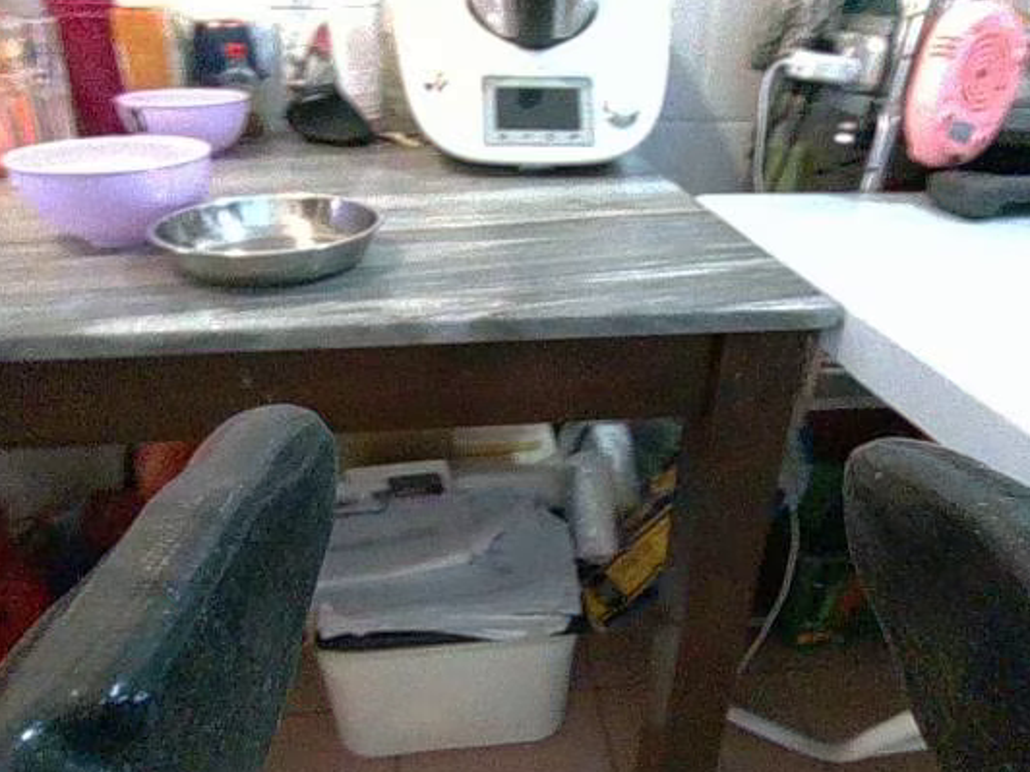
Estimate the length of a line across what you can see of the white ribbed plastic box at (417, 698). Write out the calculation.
Physical size ≈ 29.8 cm
Endpoints: (332, 703), (568, 690)
Size in the image = √((568 − 332)² + (703 − 690)²) = 236 px
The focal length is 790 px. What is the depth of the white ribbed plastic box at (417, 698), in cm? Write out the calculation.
Depth = focal length × physical size ÷ size in the image = 790 × 29.8 ÷ 236 = 99.8 cm
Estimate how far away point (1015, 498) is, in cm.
7.6
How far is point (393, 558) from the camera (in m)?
0.96
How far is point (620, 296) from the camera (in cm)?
52.0
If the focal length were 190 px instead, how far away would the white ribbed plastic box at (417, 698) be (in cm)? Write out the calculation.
Depth = focal length × physical size ÷ size in the image = 190 × 29.8 ÷ 236 = 24.0 cm
